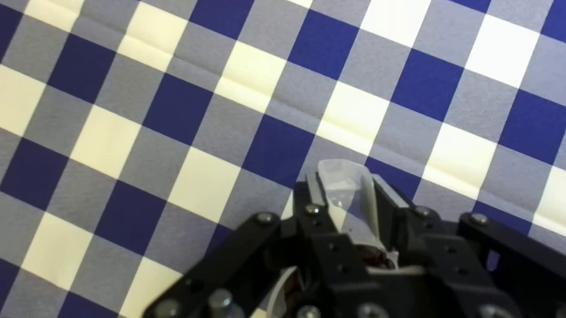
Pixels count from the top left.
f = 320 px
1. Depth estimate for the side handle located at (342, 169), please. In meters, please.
0.180
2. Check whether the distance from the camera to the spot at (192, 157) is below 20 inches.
Yes
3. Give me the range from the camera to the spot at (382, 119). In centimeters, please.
23.6
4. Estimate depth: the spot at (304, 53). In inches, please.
9.5
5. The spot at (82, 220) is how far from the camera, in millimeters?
239
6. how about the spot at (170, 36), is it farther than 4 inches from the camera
Yes
